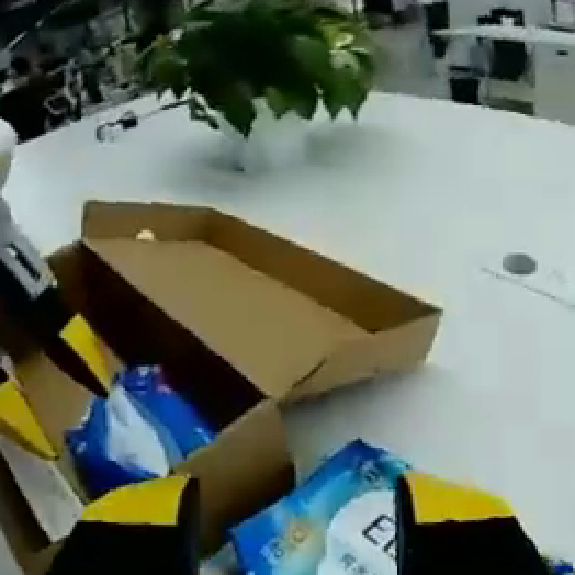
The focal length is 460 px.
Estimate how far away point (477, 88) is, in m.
3.589
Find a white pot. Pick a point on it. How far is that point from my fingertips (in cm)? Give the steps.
Where the fingertips would meet: pixel (332, 466), depth ≈ 12.8 cm
White pot: pixel (275, 143), depth ≈ 71.8 cm
Forward = object depth − fingertip depth = 71.8 − 12.8 = 59.0 cm
Right of the fingertips ≈ -4.1 cm
Down from the fingertips ≈ -26.9 cm
Distance = √(forward² + right² + down²) = √(59.0² + (-4.1)² + (-26.9)²) = 65.0 cm
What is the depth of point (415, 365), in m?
0.347
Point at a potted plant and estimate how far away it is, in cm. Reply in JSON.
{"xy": [255, 64], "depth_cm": 61.0}
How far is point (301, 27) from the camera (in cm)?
60.9
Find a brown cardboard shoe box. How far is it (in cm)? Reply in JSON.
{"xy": [255, 323], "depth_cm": 31.8}
